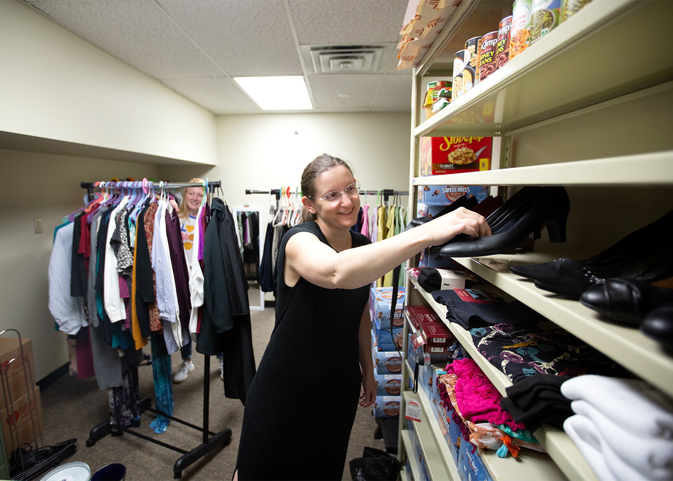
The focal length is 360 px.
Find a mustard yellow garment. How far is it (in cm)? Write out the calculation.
Location: (133, 312)
Edge pixels: (136, 235), (137, 348)
Apparent size = sqrt((137 - 136)**2 + (348 - 235)**2) = 113 px
Real size ~ 51.9 cm
Depth = focal length * real size / apparent size = 360 * 51.9 / 113 = 165.3 cm
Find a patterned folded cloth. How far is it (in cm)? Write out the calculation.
Location: (539, 352)
Edge pixels: (472, 340), (627, 371)
Apparent size = sqrt((627 - 472)**2 + (371 - 340)**2) = 158 px
Real size ~ 31.3 cm
Depth = focal length * real size / apparent size = 360 * 31.3 / 158 = 71.3 cm
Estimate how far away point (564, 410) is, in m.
0.59
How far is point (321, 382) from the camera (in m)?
1.07
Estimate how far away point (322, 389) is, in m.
1.08
